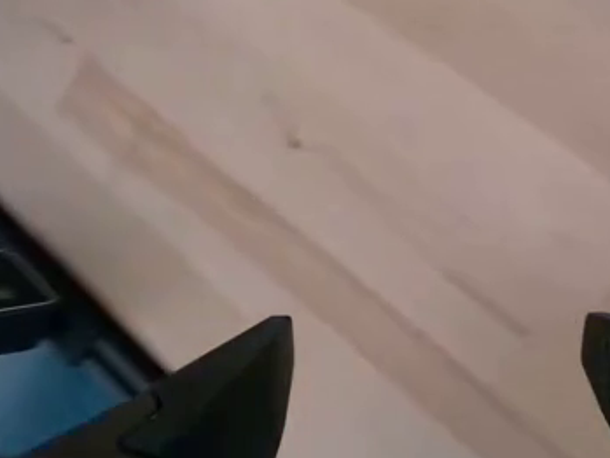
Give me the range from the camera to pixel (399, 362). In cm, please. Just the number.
23.5
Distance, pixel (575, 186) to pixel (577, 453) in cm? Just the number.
10.4
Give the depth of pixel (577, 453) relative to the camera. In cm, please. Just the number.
20.3
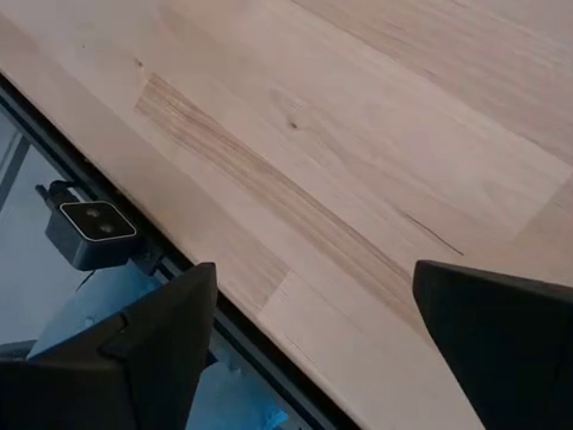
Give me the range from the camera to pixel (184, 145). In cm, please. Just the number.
29.0
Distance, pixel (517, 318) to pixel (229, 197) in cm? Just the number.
22.5
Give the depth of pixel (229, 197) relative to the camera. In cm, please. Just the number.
27.6
